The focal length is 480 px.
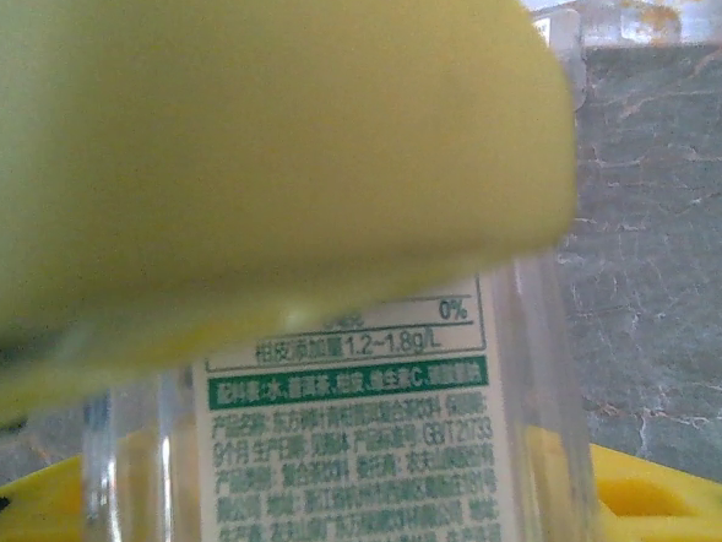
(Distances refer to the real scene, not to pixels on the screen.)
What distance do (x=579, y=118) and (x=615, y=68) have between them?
66 millimetres

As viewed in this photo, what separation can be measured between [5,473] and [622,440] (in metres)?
0.507

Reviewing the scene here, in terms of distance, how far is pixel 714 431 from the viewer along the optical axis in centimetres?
23.1

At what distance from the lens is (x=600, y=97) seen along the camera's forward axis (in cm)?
40.3

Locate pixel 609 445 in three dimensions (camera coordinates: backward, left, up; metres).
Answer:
(-0.247, -0.130, -0.091)

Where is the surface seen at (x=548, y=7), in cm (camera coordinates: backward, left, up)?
(-45.0, -17.9, 25.2)

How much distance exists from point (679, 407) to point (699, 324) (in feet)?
0.169

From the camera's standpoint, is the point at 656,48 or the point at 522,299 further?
the point at 656,48

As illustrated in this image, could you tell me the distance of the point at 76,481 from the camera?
0.218ft

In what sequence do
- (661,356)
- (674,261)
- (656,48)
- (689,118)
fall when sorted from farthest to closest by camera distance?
1. (656,48)
2. (689,118)
3. (674,261)
4. (661,356)

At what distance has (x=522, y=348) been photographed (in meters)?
0.289

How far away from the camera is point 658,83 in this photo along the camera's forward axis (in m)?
0.383

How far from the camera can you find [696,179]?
0.316 metres

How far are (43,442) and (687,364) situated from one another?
520mm

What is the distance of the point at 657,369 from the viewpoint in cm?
25.8

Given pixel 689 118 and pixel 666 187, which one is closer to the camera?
pixel 666 187

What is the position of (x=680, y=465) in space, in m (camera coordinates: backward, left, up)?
(-0.228, -0.155, -0.094)

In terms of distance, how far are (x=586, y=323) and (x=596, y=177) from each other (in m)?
0.127

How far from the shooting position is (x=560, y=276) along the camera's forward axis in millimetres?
317

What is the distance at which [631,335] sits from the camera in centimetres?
27.5

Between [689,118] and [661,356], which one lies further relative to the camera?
[689,118]

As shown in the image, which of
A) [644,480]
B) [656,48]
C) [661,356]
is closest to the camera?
[644,480]

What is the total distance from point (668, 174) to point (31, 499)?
1.254 ft
